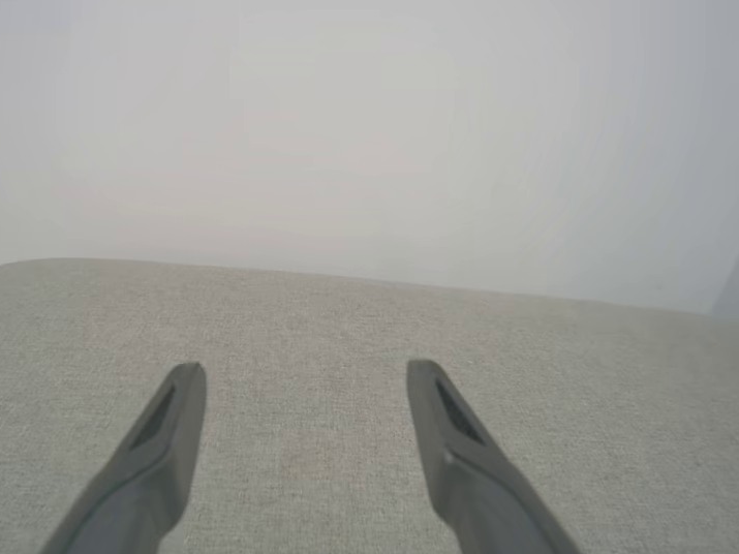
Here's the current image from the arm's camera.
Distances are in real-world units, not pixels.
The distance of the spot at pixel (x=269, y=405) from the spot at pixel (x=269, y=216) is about 16.4 inches.
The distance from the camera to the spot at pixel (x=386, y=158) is 26.5 inches.
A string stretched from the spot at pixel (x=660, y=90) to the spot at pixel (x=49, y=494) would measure 30.5 inches.
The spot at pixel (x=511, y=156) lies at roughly 27.4 inches from the camera.
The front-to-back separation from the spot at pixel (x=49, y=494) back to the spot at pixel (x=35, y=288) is 7.5 inches.
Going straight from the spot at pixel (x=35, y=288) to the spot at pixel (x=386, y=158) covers 17.3 inches.
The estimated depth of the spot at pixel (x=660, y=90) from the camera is 26.9 inches.
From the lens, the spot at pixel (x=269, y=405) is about 12.3 inches away.
